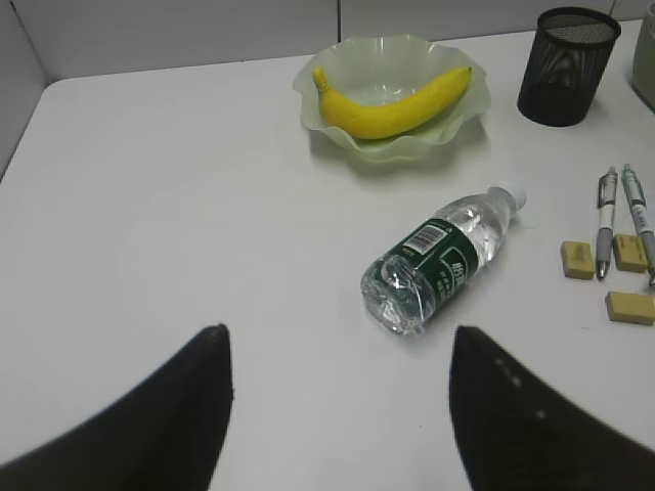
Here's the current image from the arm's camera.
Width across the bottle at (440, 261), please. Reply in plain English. Around 5.7 centimeters, I'd say.
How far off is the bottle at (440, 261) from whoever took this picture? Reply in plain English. That's 37.6 centimeters.
